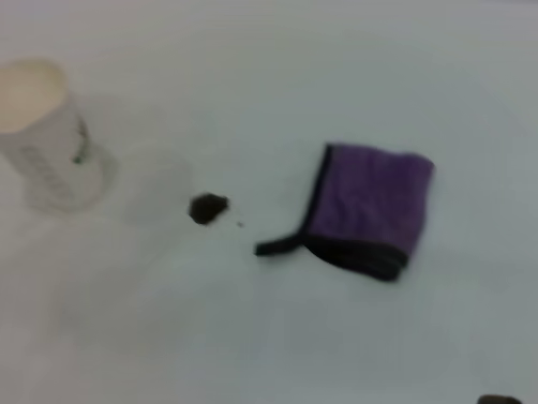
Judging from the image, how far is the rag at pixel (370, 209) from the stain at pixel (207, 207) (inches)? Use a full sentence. The Euclidean distance from the rag at pixel (370, 209) to the stain at pixel (207, 207) measures 6.2 inches.
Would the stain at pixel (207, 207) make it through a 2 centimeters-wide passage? no
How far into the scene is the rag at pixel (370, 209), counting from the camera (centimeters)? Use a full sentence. The rag at pixel (370, 209) sits 58.6 centimeters from the camera.
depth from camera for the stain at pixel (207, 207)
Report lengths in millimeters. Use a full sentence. The stain at pixel (207, 207) lies at roughly 622 millimeters from the camera.
